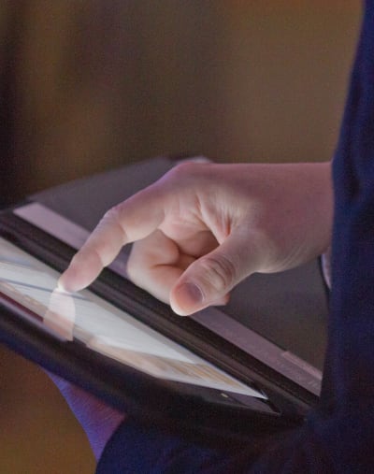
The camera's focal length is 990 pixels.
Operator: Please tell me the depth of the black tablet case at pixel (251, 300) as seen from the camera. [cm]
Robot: It's roughly 51.7 cm from the lens.
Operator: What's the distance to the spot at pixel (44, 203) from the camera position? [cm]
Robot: The camera is 55.9 cm from the spot at pixel (44, 203).
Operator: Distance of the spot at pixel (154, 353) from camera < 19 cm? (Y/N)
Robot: N
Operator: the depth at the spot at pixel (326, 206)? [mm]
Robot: 521 mm or so.
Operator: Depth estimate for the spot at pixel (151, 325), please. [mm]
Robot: The spot at pixel (151, 325) sits about 469 mm away.
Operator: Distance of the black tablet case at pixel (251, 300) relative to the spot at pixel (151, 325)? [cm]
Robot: My estimate is 7.1 cm.
